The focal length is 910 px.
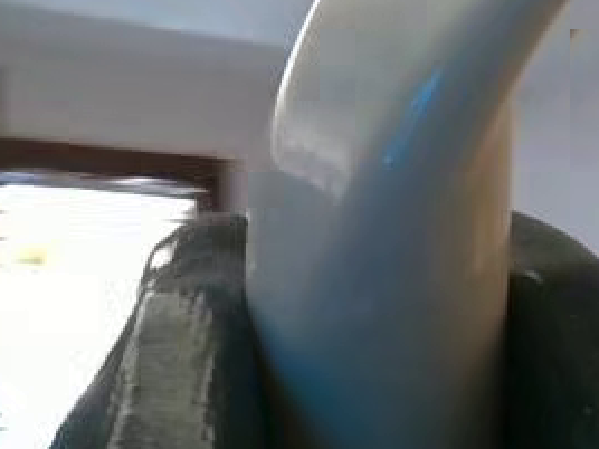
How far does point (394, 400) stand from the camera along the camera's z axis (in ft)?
0.220

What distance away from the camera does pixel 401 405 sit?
0.220 ft

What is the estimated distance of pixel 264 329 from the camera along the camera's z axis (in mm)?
69

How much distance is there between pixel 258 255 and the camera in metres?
0.071

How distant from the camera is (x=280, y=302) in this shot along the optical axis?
68 mm

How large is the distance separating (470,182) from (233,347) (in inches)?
0.83

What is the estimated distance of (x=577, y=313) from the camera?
0.069 meters

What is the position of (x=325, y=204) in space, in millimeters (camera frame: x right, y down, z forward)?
(2, -2, 65)

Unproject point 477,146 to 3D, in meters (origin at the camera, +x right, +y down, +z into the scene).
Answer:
(0.012, -0.005, 0.063)

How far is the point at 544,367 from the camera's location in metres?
0.067

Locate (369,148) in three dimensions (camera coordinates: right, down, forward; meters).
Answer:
(0.005, -0.005, 0.063)

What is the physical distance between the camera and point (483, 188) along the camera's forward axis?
0.064 meters

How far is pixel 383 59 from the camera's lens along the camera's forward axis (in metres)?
0.064
